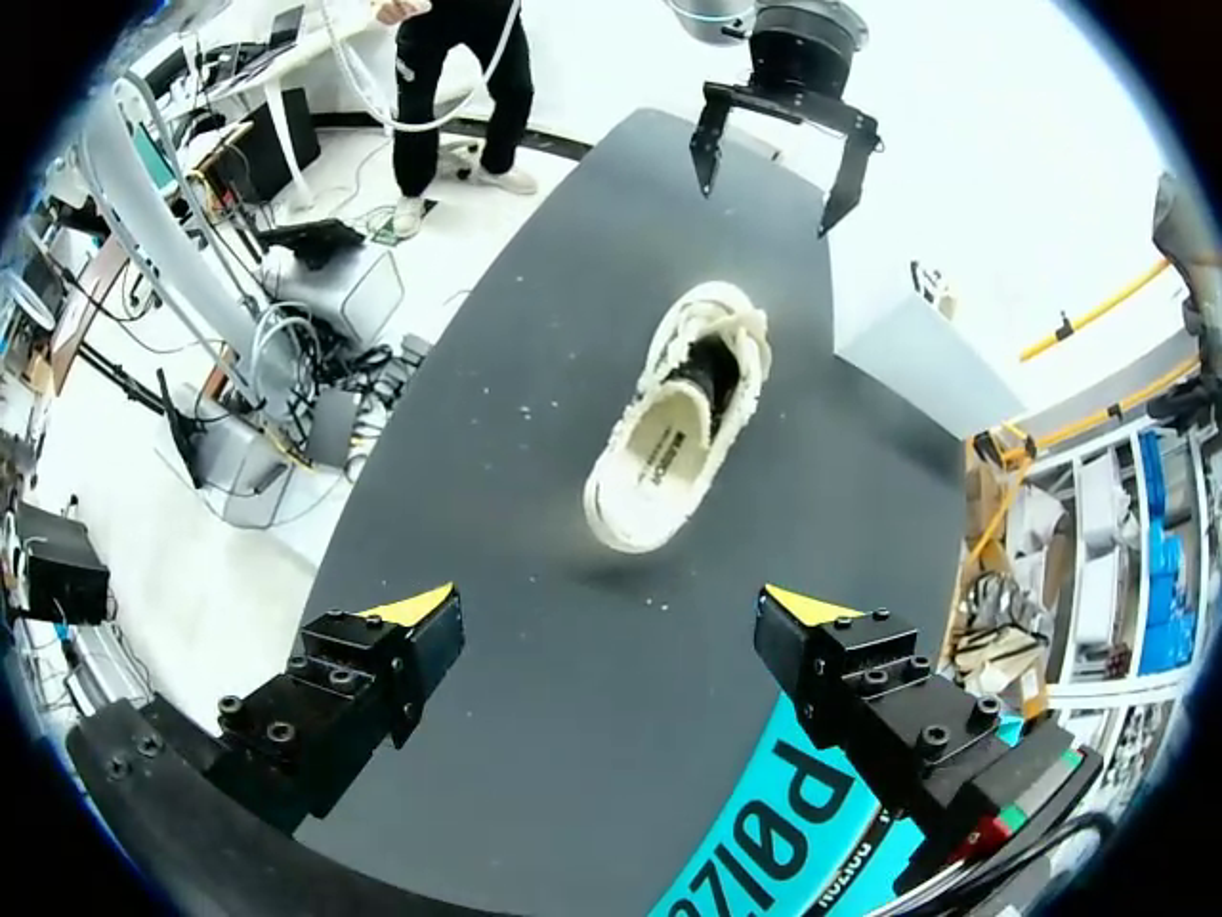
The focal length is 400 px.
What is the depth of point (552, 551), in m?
0.299
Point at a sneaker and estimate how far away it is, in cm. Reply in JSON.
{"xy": [409, 211], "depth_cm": 116.6}
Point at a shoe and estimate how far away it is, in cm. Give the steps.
Position in the image: (711, 354)
Opposite edges: (635, 399), (732, 444)
Apparent span = √((732 − 635)² + (444 − 399)²) = 107 px
Actual span ≈ 7.3 cm
Depth = focal length × actual span / apparent span = 400 × 7.3 / 107 = 27.3 cm
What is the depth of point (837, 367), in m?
0.414
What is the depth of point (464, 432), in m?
0.310
